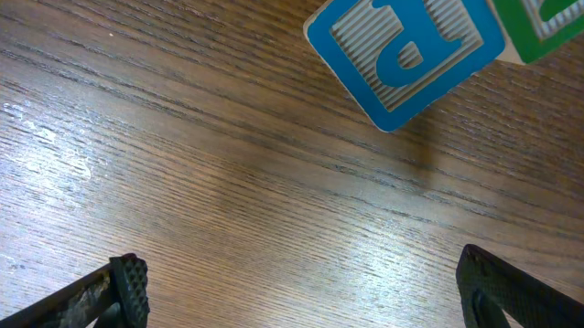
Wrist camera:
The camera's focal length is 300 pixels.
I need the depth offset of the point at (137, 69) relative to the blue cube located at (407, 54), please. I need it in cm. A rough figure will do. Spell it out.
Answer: three centimetres
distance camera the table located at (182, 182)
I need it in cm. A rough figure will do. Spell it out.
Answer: eleven centimetres
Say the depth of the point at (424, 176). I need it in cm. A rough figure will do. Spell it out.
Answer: eleven centimetres
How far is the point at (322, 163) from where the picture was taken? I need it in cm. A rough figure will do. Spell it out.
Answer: ten centimetres
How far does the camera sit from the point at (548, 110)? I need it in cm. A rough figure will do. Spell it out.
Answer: nine centimetres
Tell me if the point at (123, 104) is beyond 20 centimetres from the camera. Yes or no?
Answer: no
